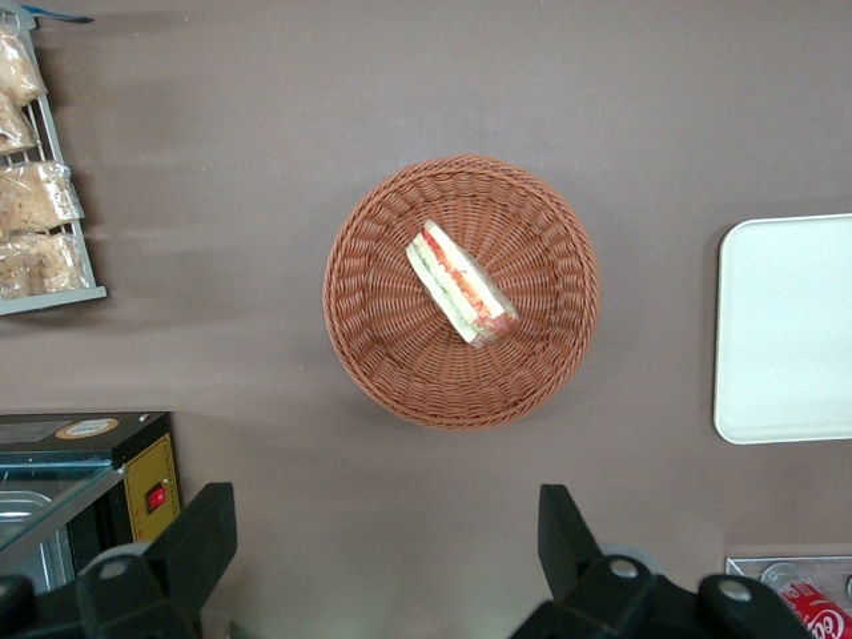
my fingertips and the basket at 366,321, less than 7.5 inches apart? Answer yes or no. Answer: no
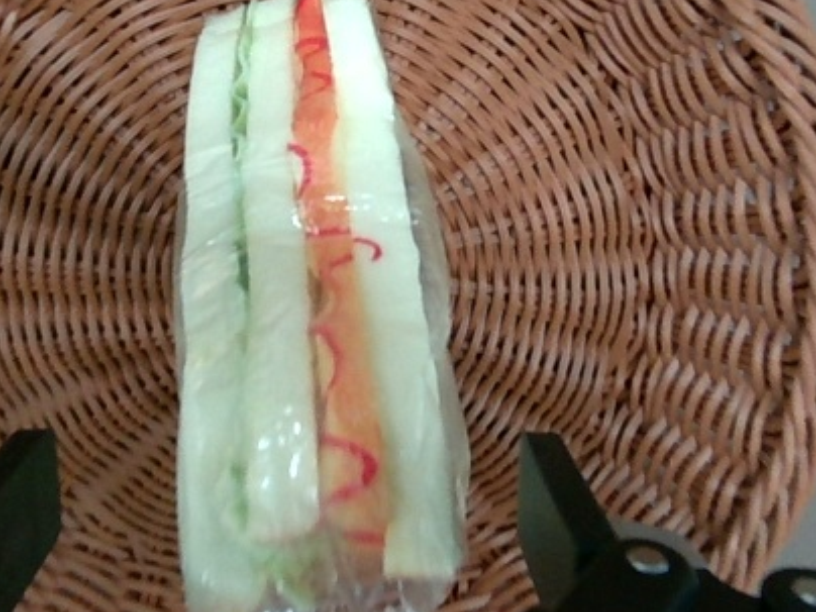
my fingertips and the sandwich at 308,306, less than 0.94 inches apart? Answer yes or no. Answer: no
